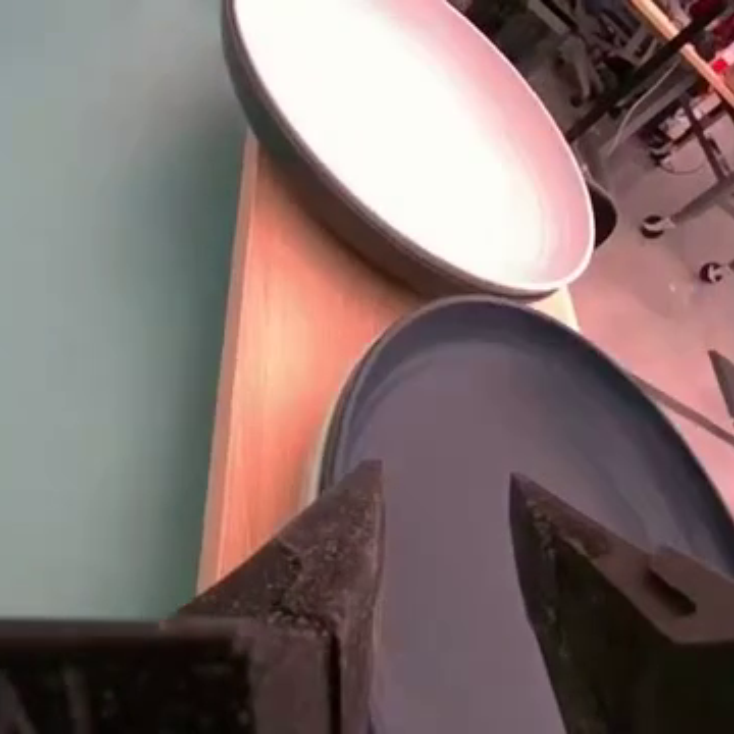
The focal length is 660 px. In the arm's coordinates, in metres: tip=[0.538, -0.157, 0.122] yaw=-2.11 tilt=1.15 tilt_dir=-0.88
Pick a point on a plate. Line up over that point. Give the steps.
Plate: at (400, 121)
Spot straight below the gripper: (161, 649)
Offset right in the image ≈ 0.048 m
Offset up in the image ≈ 0.243 m
Image right, in the arm's axes = (cos(yaw), sin(yaw)) = (cos(-2.11), sin(-2.11)) = (-0.513, -0.858)
Image up, in the arm's axes = (-sin(yaw), cos(yaw)) = (0.858, -0.513)
Move = offset right * image right + offset up * image up = 0.048 * (-0.513, -0.858) + 0.243 * (0.858, -0.513) = (0.184, -0.166) m
Target = tip + move = (0.538, -0.157) + (0.184, -0.166) = (0.722, -0.323) m
Distance to move = sqrt(0.184^2 + (-0.166)^2) = 0.248 m
Lined up already (within 0.02 m)? 0.248 >= 0.02, so no
